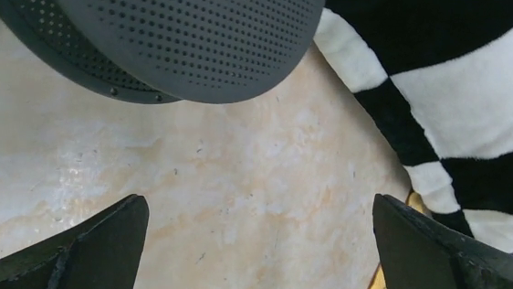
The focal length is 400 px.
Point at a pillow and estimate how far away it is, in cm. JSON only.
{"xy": [469, 35], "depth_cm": 29.6}
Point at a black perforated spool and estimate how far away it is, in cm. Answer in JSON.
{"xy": [200, 21], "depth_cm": 18.9}
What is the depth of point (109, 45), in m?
0.16
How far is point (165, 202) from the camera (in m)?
0.27
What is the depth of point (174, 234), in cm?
27.2
